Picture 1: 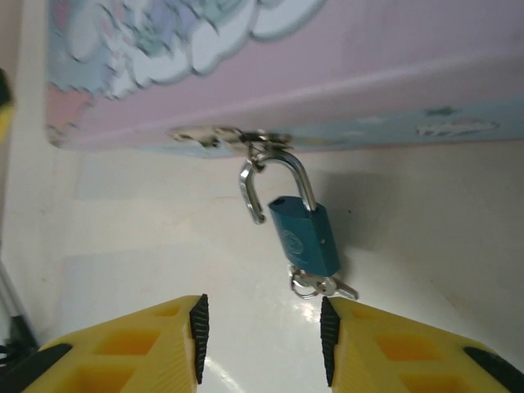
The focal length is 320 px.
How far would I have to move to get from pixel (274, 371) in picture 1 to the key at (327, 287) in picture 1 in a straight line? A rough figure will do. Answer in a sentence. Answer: A string stretched from pixel (274, 371) in picture 1 to the key at (327, 287) in picture 1 would measure 53 mm.
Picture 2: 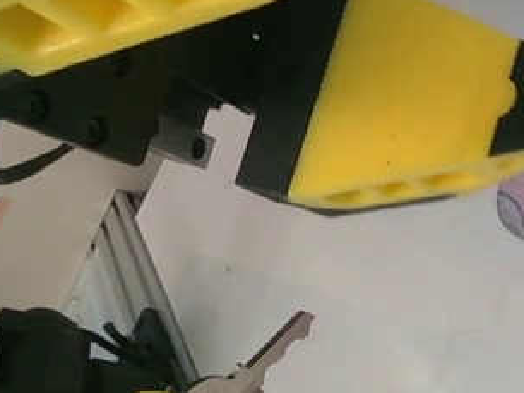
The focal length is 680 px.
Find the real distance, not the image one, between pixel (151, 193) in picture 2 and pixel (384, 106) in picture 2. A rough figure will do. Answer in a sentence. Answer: Measured in 3D, the distance from pixel (151, 193) in picture 2 to pixel (384, 106) in picture 2 is 542 mm.
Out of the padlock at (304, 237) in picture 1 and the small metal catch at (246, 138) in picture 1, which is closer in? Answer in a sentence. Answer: The nearer to the camera, of the padlock at (304, 237) in picture 1 and the small metal catch at (246, 138) in picture 1, is the small metal catch.
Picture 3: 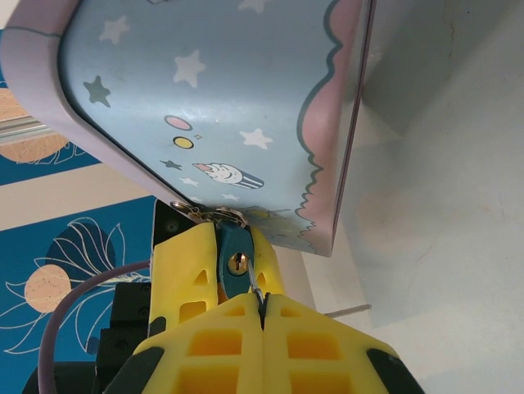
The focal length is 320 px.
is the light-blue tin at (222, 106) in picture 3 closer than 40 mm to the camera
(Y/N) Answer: N
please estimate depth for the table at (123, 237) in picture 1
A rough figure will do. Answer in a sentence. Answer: The camera sees the table at (123, 237) in picture 1 at a depth of 241 mm.
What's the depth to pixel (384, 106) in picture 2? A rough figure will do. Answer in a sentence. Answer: From the lens, pixel (384, 106) in picture 2 is about 150 mm away.
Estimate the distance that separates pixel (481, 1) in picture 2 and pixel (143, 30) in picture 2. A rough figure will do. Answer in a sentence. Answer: The distance from pixel (481, 1) in picture 2 to pixel (143, 30) in picture 2 is 323 mm.
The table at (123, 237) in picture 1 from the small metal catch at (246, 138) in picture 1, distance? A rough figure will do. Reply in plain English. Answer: Straight-line distance, the table at (123, 237) in picture 1 to the small metal catch at (246, 138) in picture 1: 190 mm.
